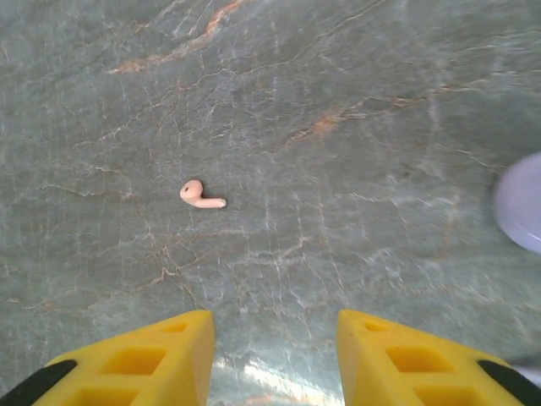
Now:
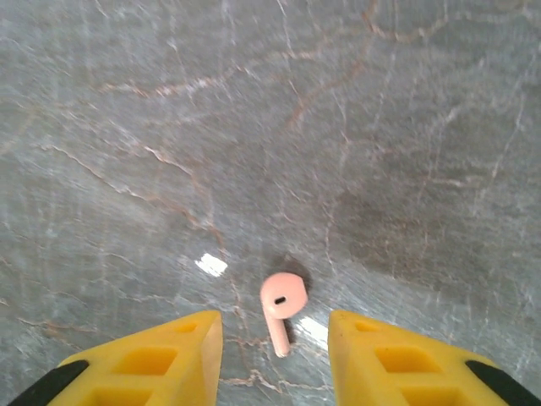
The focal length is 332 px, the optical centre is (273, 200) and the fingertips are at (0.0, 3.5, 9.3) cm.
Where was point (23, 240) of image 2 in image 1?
[29, 249]
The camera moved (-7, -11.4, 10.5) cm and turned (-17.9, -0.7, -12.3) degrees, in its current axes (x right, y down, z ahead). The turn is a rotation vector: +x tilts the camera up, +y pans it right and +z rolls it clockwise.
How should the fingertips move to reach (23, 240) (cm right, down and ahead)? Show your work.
Match in image 1: (29, 249)
Lens distortion: small
Corrected for the turn = (29, 249) rotated by (17.9, 0.7, 12.3) degrees = (35, 91)
Shift in y = 91 − 240 = -149 px
Pixels from centre = 91 − 200 = -109 px
Depth = (focal length × move down − pixels from centre × move ahead) / shift = (332 × (-11.4) − (-109) × 10.5) / (-149) = (-3784.8 − (-1144.5)) / (-149) = -2640.3 / (-149) = 17.7 cm
Right of the camera ≈ -13.6 cm
Down from the camera ≈ 2.2 cm
Offset = (right, down, depth) − fingertips = (-13.6, 2.2, 17.7) − (0.0, 3.5, 9.3) = (-13.6, -1.3, 8.4) cm
Between the fingers? no
